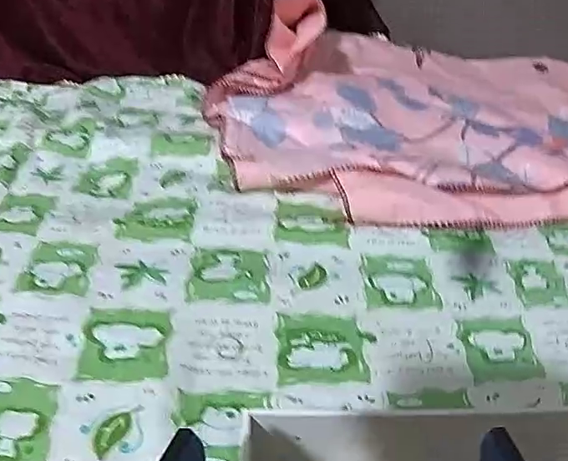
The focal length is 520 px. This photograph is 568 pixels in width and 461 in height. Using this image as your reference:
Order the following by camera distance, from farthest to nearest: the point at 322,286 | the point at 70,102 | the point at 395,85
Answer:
the point at 395,85 > the point at 70,102 > the point at 322,286

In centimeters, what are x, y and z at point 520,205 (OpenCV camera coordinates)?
(17.2, -2.3, 34.8)

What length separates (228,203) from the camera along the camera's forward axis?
12.64 inches

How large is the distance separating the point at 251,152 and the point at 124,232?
10.5 cm

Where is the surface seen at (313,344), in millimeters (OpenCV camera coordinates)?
(14, 54, 241)

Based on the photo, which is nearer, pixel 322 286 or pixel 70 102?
pixel 322 286

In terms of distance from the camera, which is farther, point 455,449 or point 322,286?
point 322,286

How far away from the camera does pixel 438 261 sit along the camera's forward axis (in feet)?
0.982

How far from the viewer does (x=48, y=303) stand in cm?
24.3

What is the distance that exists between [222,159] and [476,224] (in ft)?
0.592

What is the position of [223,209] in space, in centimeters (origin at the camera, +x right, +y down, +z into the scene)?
(-3.7, -1.3, 31.5)

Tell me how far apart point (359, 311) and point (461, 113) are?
0.275 metres

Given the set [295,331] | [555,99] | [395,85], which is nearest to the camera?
[295,331]

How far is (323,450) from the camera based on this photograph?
0.172 metres

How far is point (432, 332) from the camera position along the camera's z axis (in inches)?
9.97

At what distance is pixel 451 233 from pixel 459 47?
0.468 metres

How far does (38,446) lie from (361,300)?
0.175m

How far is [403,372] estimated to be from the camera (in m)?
0.232

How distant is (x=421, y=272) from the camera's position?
29.0 centimetres

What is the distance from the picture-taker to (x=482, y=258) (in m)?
0.307

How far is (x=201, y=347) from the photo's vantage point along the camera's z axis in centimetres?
23.2

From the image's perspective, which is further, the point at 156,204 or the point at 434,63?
the point at 434,63

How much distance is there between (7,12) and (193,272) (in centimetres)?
38.1
